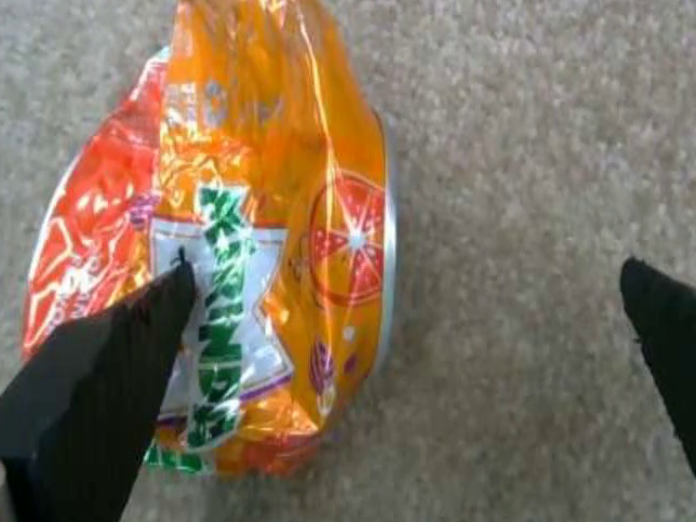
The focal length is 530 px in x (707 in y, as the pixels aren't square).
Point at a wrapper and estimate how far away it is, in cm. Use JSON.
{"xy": [271, 217], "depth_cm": 11.2}
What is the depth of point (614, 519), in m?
0.12
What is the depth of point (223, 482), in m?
0.13
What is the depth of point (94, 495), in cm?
8.1
